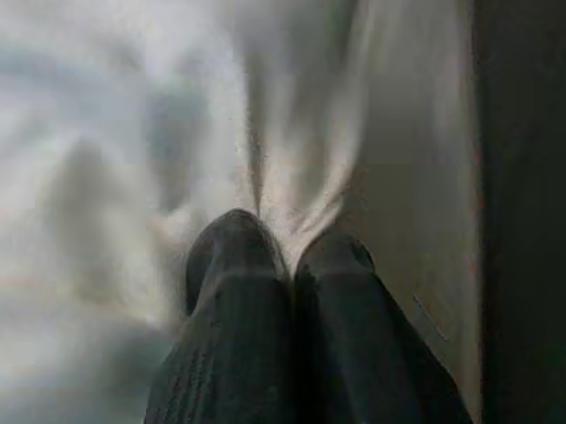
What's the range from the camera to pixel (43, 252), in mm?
88 millimetres
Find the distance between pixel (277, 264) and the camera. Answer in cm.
8.4 centimetres
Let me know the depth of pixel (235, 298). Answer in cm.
6.8 centimetres
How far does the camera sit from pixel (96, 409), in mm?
78 millimetres
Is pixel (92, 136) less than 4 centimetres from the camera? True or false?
False
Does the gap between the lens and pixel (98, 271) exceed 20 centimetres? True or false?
False
